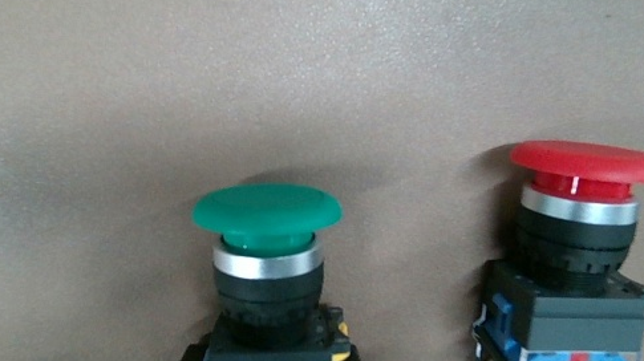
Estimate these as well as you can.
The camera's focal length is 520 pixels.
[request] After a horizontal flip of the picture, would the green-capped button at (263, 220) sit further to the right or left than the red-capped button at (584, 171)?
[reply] right
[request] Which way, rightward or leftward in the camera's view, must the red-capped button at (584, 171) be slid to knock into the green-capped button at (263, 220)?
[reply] leftward
